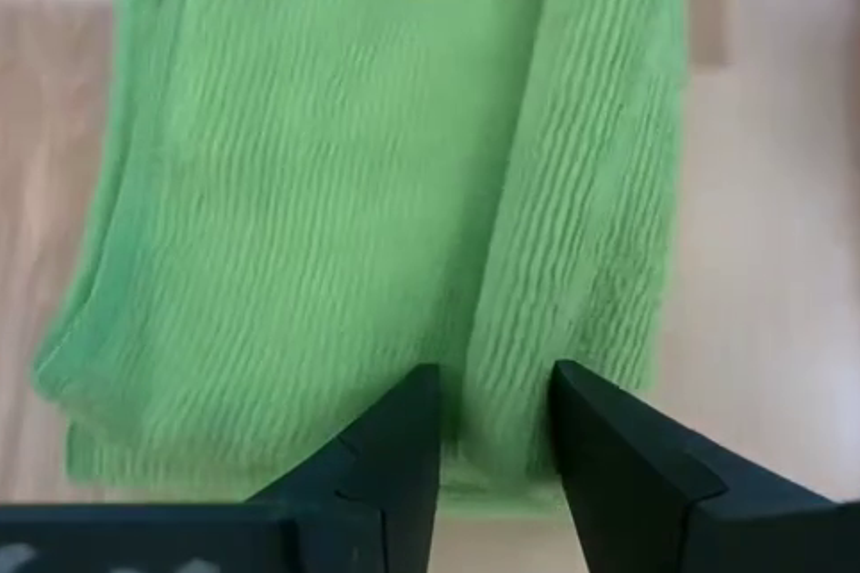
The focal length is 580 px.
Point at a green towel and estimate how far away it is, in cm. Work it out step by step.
Location: (384, 202)
Opposite edges: (92, 212), (669, 240)
Apparent size = √((669 − 92)² + (240 − 212)²) = 578 px
Actual size ≈ 11.7 cm
Depth = focal length × actual size / apparent size = 580 × 11.7 / 578 = 11.7 cm
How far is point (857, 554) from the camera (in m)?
0.037
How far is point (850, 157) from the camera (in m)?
0.141
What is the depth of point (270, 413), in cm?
10.8
